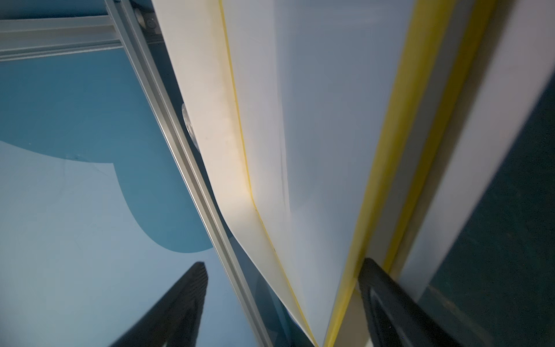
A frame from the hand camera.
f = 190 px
<question>Depth difference? the spot at (98,300) vs. the spot at (218,191).</question>
<answer>~5.7 cm.</answer>
<question>Which is farther out, the spot at (474,255) or the spot at (198,122)?</question>
<answer>The spot at (198,122).</answer>
<question>Which of the spot at (192,245) or the spot at (75,115) is the shorter distance from the camera?</question>
<answer>The spot at (75,115).</answer>
